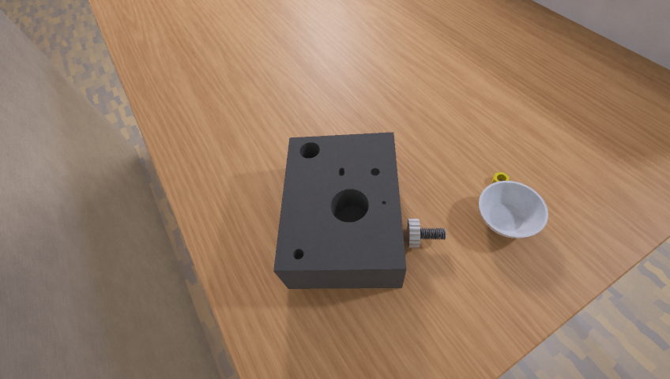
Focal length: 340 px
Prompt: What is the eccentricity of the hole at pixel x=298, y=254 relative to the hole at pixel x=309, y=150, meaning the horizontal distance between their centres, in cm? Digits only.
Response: 15

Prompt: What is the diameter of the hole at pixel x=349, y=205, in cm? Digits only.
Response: 5

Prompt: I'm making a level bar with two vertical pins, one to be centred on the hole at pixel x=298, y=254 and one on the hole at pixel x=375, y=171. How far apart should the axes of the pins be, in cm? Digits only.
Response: 14

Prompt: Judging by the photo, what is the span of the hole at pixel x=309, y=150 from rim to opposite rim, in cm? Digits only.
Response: 3

